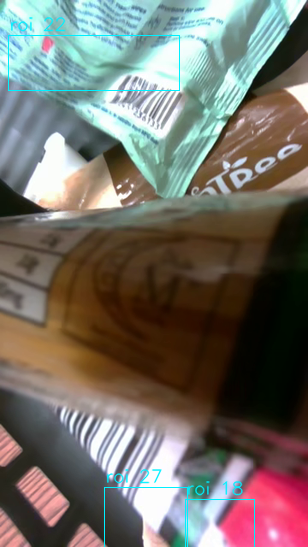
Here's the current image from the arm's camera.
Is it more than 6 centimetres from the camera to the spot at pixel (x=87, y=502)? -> yes
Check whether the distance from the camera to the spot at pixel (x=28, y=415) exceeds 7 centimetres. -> yes
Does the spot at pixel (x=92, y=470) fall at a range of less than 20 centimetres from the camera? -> yes
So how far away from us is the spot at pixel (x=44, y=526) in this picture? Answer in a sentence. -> I'd say 13.3 centimetres.
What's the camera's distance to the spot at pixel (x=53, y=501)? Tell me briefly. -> Roughly 14.1 centimetres.
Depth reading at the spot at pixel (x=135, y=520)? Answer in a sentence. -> It's 14.5 centimetres away.
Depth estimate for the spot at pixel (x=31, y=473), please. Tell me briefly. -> Estimated at 14.6 centimetres.
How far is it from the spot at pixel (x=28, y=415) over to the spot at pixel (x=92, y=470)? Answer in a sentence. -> They're about 4.8 centimetres apart.
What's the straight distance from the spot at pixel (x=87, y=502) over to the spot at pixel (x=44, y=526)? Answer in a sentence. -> It's about 2.2 centimetres.
